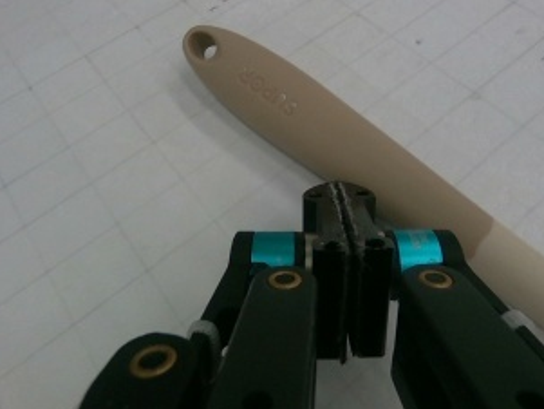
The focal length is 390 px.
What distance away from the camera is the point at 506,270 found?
95mm

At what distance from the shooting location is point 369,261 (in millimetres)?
71

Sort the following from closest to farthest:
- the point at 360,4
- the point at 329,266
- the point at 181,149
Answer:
the point at 329,266, the point at 181,149, the point at 360,4

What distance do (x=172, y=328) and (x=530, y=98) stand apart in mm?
134

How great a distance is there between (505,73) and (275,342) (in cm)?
13.1

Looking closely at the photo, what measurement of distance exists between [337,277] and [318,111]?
5.8 centimetres

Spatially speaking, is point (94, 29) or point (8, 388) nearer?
point (8, 388)

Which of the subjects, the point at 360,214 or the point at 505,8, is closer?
the point at 360,214

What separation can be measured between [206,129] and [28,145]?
6.5cm

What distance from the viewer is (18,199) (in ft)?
0.439

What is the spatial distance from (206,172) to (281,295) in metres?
0.075

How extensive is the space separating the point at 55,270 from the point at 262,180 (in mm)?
67

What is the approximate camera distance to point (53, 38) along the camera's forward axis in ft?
0.560

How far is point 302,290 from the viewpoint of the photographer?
2.49 inches

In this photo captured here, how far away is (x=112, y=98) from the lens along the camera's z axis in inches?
5.89

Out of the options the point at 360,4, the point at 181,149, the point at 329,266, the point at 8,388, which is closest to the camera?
the point at 329,266

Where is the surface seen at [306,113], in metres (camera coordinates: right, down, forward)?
(0.010, -0.027, 0.116)

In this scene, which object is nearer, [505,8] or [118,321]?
[118,321]

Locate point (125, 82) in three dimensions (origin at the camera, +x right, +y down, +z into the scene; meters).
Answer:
(-0.056, -0.047, 0.153)

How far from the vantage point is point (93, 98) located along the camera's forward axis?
5.95 inches

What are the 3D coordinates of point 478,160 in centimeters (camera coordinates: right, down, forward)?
(6.4, -1.4, 11.8)

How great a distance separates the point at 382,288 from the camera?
0.072 metres

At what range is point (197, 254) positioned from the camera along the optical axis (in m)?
0.116
